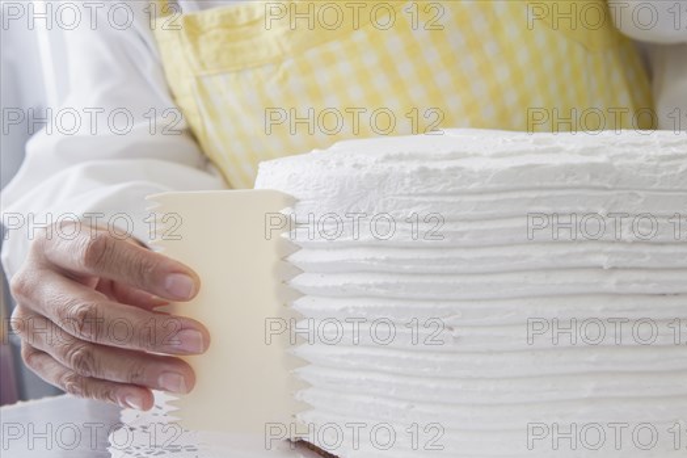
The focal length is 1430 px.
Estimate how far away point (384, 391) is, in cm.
66.6
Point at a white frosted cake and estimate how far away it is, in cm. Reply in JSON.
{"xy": [536, 307], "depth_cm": 64.4}
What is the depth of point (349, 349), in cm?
67.0
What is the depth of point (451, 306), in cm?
64.8
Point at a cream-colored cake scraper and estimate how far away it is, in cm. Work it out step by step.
Position in the image: (235, 306)
Endpoints: (219, 193), (253, 432)
Apparent size = √((253 − 219)² + (432 − 193)²) = 241 px
Physical size ≈ 11.8 cm
Distance = focal length × physical size / apparent size = 1430 × 11.8 / 241 = 70.0 cm
